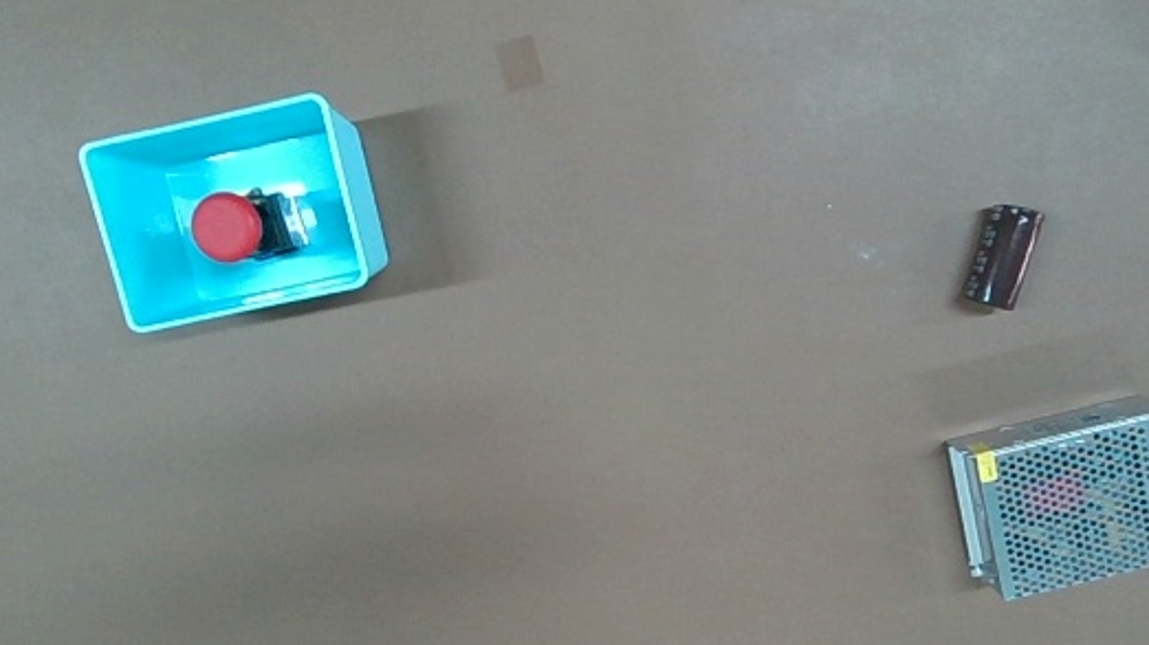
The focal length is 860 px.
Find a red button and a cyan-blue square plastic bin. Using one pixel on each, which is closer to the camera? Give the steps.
Red button: at (223, 219), depth ≈ 46.6 cm
Cyan-blue square plastic bin: at (298, 148), depth ≈ 53.3 cm
Compare the depths: 46.6 < 53.3
Closer to the camera: red button
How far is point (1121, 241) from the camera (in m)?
0.53
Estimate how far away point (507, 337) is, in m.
0.55
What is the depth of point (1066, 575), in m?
0.53
